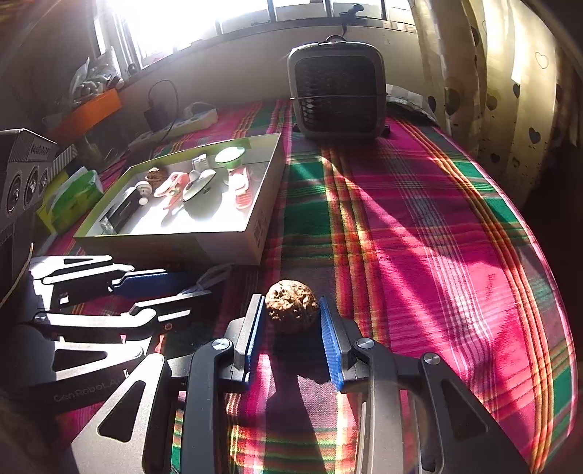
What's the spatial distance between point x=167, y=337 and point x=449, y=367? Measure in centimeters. 16.1
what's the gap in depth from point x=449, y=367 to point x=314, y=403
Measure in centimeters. 3.7
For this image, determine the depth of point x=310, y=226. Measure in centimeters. 17.4
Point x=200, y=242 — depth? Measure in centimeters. 14.4
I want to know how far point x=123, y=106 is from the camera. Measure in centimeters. 45.9
